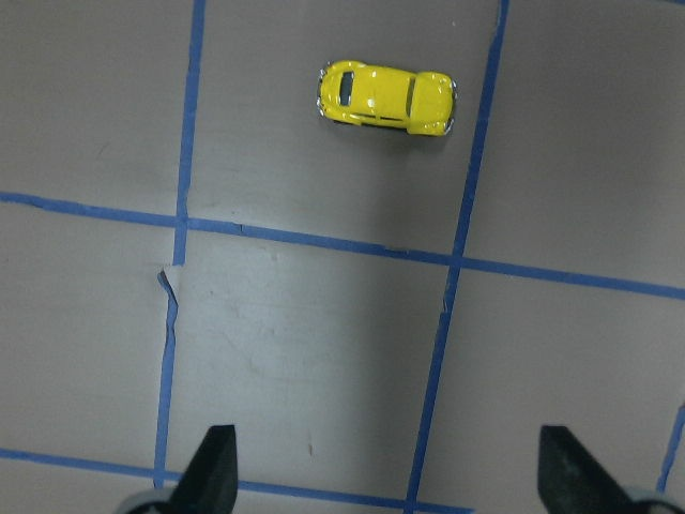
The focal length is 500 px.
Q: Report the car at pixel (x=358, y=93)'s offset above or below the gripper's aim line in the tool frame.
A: 6.2 in up.
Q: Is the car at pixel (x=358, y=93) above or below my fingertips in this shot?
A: Above.
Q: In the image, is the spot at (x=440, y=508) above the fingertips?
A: No.
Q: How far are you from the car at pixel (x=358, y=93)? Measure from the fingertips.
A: 11.3 in.
